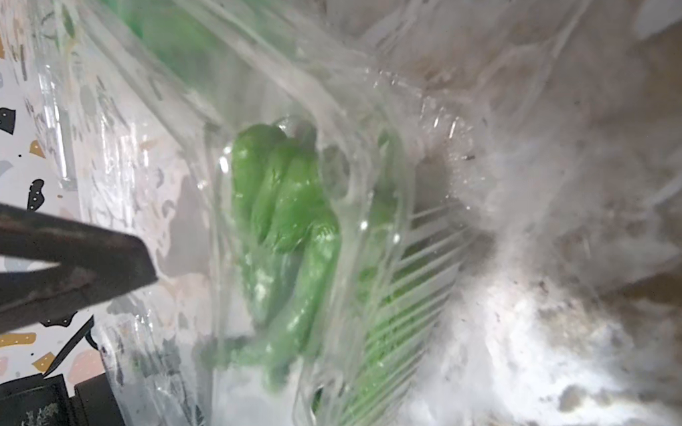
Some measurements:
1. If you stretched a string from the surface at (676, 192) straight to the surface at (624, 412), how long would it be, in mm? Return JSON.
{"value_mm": 49}
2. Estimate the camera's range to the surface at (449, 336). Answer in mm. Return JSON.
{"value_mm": 139}
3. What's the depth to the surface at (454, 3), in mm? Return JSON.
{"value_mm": 115}
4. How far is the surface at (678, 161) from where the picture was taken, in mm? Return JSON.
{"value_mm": 82}
